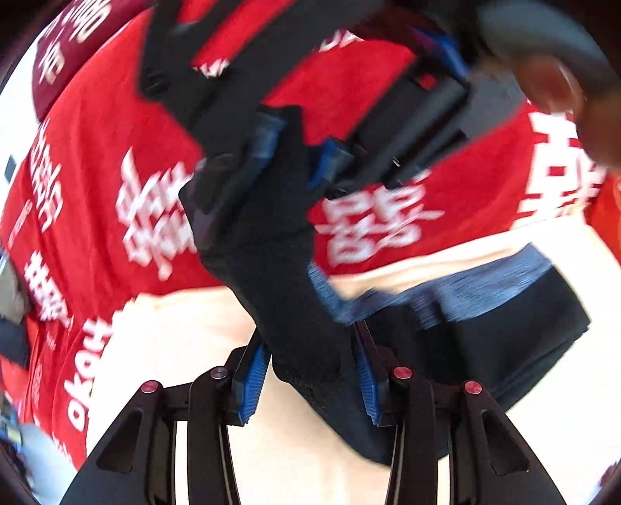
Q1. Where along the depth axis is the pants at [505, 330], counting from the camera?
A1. 0.199 m

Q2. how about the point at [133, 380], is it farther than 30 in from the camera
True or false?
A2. false

